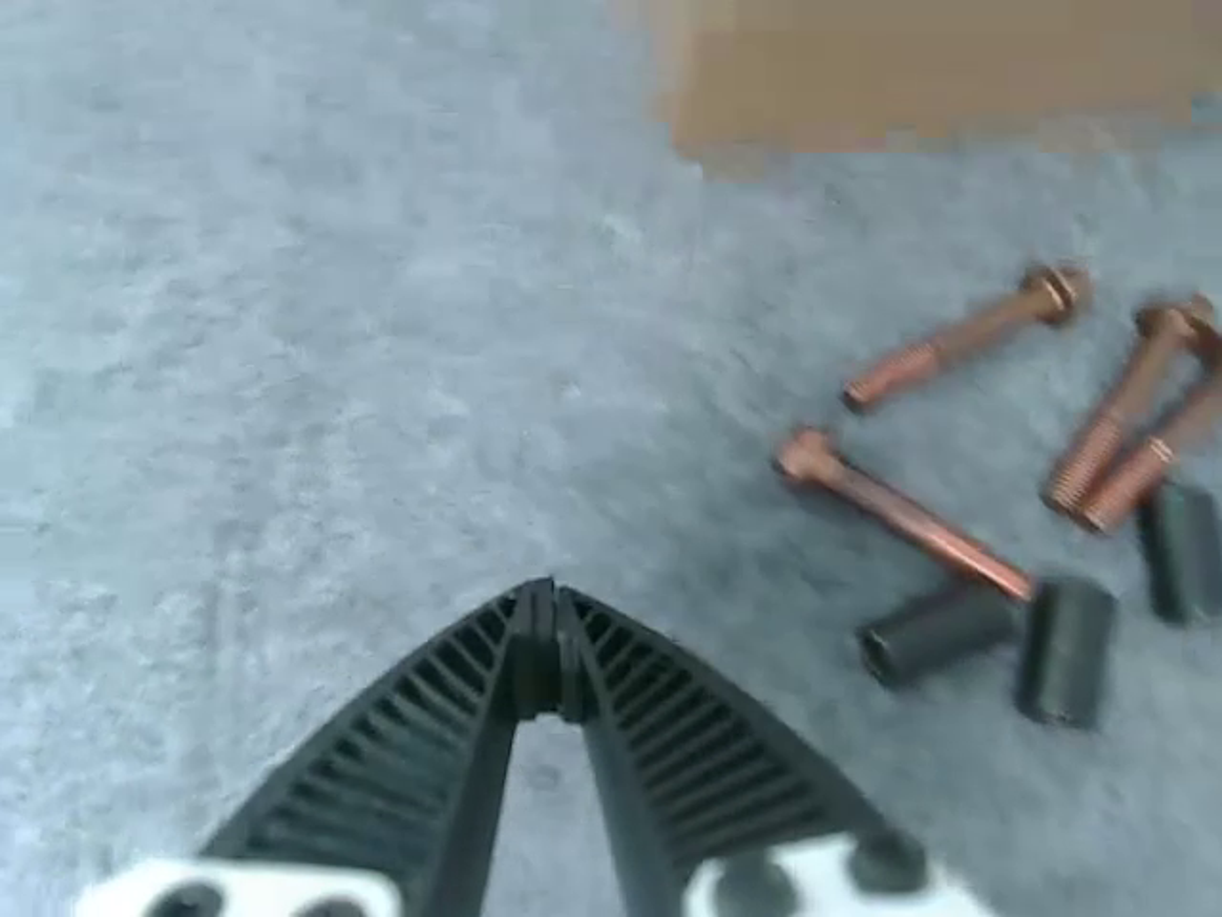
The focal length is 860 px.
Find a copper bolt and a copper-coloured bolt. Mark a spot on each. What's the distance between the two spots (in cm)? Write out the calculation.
Copper bolt: at (1054, 295), depth: about 24.3 cm
Copper-coloured bolt: at (1169, 329), depth: about 24.2 cm
Gap across the image: about 3.3 cm
Depth gap = 24.3 - 24.2 = 0.1 cm
Total distance = sqrt(gap across the image^2 + depth gap^2) = sqrt(3.3^2 + 0.1^2) = 3.3 cm
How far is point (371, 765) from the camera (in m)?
0.09
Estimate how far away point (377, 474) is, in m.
0.24
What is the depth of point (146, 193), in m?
0.27
